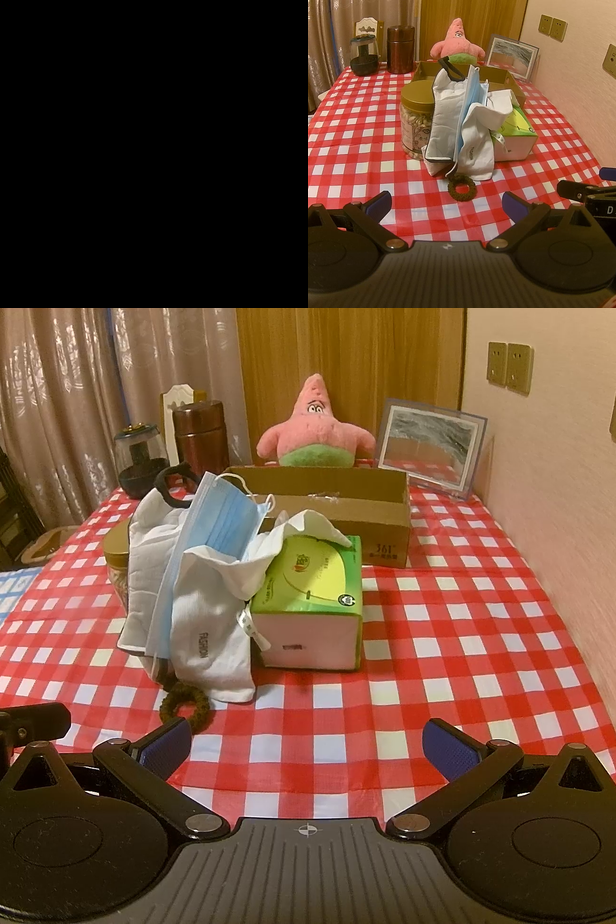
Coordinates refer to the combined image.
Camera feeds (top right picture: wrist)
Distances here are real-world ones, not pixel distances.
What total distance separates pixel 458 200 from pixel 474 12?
791 mm

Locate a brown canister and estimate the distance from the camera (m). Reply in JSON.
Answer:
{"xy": [401, 52], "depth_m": 0.563}

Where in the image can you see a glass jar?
(364, 57)

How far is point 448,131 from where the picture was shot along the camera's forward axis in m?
0.30

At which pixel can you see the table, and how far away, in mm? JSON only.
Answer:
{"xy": [357, 142], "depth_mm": 362}

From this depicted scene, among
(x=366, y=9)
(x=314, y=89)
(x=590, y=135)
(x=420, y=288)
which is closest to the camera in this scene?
(x=420, y=288)

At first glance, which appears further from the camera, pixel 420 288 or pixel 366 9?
pixel 366 9

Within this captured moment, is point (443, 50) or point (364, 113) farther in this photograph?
point (443, 50)

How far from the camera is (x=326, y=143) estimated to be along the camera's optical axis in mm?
339

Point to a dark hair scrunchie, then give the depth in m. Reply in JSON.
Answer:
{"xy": [462, 188], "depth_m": 0.326}

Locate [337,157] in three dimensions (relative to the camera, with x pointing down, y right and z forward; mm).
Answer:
(10, -276, 322)

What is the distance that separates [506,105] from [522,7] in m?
0.73

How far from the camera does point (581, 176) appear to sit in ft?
1.27

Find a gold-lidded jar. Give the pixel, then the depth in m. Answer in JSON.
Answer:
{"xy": [416, 118], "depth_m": 0.294}

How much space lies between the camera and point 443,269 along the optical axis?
0.05 meters

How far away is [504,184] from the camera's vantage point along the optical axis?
347mm

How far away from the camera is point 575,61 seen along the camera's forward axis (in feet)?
1.54

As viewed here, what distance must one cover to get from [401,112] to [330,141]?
218 millimetres

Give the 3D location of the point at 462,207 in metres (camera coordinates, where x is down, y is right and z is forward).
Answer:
(0.094, 0.002, 0.301)

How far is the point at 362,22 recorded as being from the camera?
2.870ft

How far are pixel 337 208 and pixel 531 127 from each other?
41.2 cm

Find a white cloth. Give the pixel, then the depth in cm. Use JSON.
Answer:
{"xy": [444, 123], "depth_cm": 28.7}

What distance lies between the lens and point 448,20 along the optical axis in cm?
62.5
